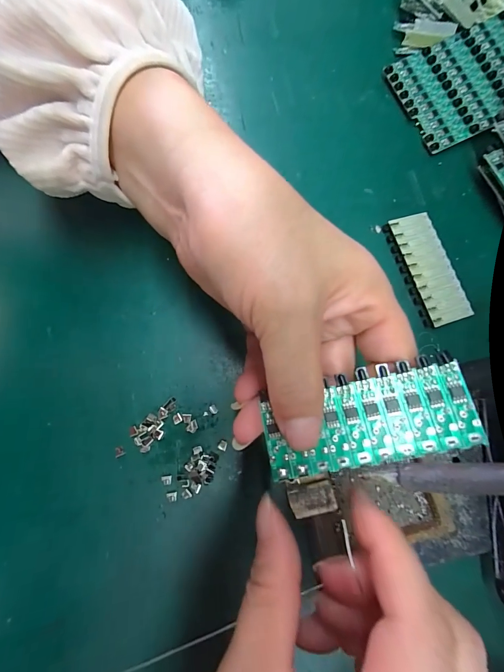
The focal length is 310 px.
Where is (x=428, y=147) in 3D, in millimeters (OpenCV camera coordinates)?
(133, -142, 234)

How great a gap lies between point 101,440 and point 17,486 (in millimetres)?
55

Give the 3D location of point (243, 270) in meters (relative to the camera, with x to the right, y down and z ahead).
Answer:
(-0.003, -0.021, 0.102)

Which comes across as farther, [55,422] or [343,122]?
[343,122]

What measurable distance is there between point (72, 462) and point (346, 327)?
17.7 centimetres

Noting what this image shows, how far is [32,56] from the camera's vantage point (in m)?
0.137

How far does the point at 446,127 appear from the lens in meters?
0.234

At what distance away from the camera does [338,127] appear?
0.242 metres

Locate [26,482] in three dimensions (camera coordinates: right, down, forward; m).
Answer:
(-0.134, 0.087, 0.185)

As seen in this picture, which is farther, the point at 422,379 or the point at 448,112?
the point at 448,112

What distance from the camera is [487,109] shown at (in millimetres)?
233

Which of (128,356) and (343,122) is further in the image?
(343,122)

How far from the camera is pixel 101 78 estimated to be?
13.0 centimetres

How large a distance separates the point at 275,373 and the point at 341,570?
82 millimetres

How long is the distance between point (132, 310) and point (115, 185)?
79mm

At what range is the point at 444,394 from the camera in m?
0.120

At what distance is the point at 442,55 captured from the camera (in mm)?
240

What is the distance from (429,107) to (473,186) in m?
0.069

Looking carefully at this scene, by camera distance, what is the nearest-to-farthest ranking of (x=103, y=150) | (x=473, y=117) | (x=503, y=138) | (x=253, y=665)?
1. (x=253, y=665)
2. (x=103, y=150)
3. (x=503, y=138)
4. (x=473, y=117)

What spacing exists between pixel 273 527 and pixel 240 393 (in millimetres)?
54

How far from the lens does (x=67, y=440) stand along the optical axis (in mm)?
189

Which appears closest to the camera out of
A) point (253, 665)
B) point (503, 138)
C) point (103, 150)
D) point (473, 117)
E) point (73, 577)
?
point (253, 665)

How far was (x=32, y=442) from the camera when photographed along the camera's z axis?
0.189 metres
